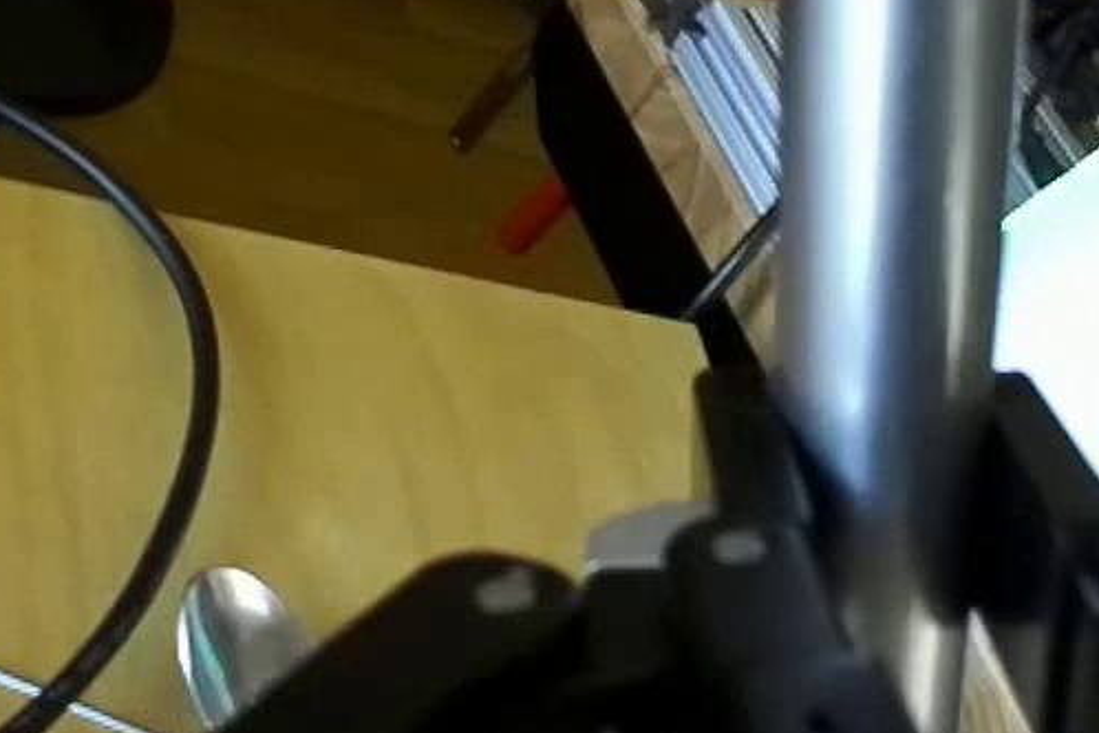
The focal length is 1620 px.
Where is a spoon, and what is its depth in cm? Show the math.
Location: (237, 643)
Edges: (183, 676), (275, 593)
Size in the image = √((275 − 183)² + (676 − 593)²) = 124 px
Real size ≈ 2.9 cm
Depth = focal length × real size ÷ size in the image = 1620 × 2.9 ÷ 124 = 37.9 cm
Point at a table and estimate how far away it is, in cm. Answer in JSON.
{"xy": [396, 380], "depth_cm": 50.5}
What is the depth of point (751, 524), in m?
0.131
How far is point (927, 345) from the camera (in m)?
0.145
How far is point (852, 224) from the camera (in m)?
0.142
